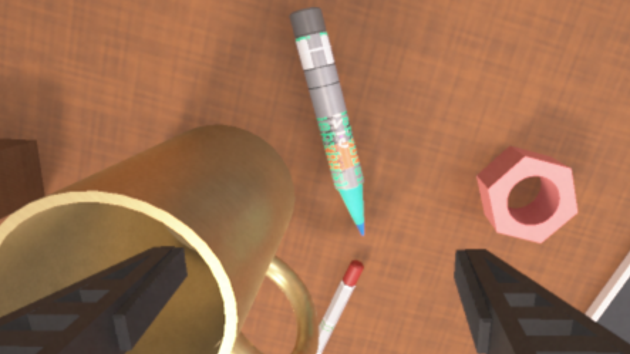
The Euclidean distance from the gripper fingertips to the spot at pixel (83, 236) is 11 centimeters.
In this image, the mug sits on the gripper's left.
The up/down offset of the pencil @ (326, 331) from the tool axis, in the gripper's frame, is 11 centimeters down.
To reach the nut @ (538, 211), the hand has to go right.
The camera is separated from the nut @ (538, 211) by 19 centimeters.
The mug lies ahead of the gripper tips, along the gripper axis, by 3 centimeters.
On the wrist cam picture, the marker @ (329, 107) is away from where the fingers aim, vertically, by 2 centimeters up.
